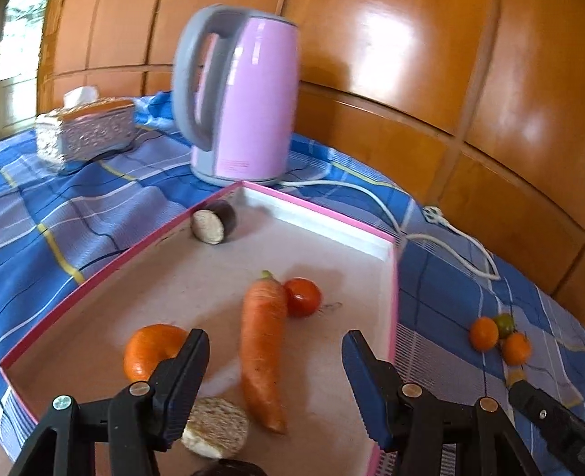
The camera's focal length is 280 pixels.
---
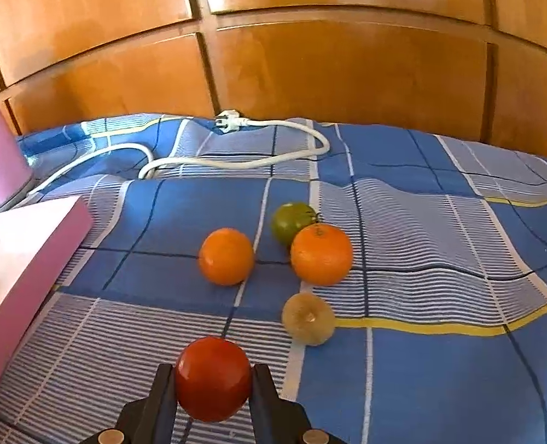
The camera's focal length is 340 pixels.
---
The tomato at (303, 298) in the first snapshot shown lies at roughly 19.0cm from the camera.
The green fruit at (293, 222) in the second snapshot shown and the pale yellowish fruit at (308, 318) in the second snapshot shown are 7.9cm apart.
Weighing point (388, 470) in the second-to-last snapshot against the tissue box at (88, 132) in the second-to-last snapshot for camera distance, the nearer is point (388, 470) in the second-to-last snapshot.
